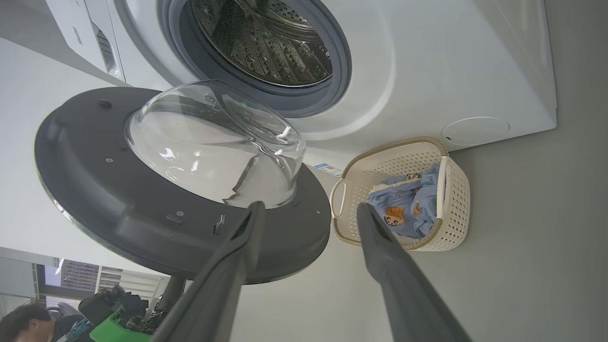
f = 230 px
As far as I can tell, the point at (322,116) is 533 millimetres from the camera.
In this image, the depth of the point at (140,154) is roughly 267 millimetres.
The camera is separated from the point at (535,216) by 371 millimetres.
The point at (175,78) is at a depth of 506 millimetres.
Measured in 3D, the distance from the point at (322,116) to the point at (254,38) is 280 millimetres.
